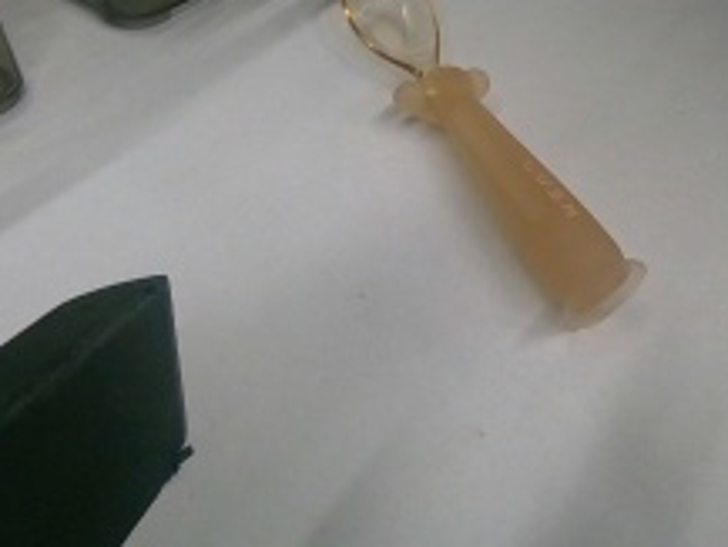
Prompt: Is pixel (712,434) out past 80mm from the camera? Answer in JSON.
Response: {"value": true}

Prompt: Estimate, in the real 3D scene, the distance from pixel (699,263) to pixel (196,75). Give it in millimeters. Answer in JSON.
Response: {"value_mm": 141}

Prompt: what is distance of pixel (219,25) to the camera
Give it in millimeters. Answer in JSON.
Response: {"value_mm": 216}

